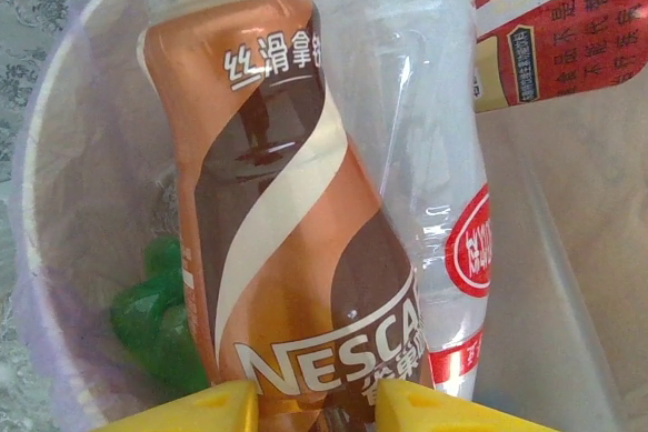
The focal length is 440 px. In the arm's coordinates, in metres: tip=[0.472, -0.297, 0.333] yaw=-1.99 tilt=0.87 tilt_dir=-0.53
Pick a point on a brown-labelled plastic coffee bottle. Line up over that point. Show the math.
Brown-labelled plastic coffee bottle: at (293, 284)
Where the gripper would land: (315, 403)
Gap right in the picture ≈ -0.007 m
Gap up in the picture ≈ 0.020 m
Picture right, in the arm's axes = (cos(yaw), sin(yaw)) = (cos(-1.99), sin(-1.99)) = (-0.407, -0.913)
Picture up, in the arm's axes = (-sin(yaw), cos(yaw)) = (0.913, -0.407)
Move = gap right * picture right + gap up * picture up = -0.007 * (-0.407, -0.913) + 0.020 * (0.913, -0.407) = (0.021, -0.002) m
Target = tip + move = (0.472, -0.297) + (0.021, -0.002) = (0.493, -0.299) m
Length of the move = sqrt(0.021^2 + (-0.002)^2) = 0.021 m
Lined up to begin with (within 0.02 m)? 0.021 >= 0.02, so no
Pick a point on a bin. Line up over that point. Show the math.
Bin: at (71, 194)
Where the gripper would land: (315, 403)
Gap right in the picture ≈ -0.071 m
Gap up in the picture ≈ 0.059 m
Picture right, in the arm's axes = (cos(yaw), sin(yaw)) = (cos(-1.99), sin(-1.99)) = (-0.407, -0.913)
Picture up, in the arm's axes = (-sin(yaw), cos(yaw)) = (0.913, -0.407)
Move = gap right * picture right + gap up * picture up = -0.071 * (-0.407, -0.913) + 0.059 * (0.913, -0.407) = (0.083, 0.041) m
Target = tip + move = (0.472, -0.297) + (0.083, 0.041) = (0.555, -0.256) m
Length of the move = sqrt(0.083^2 + 0.041^2) = 0.093 m
Lined up to begin with (within 0.02 m)? 0.093 >= 0.02, so no
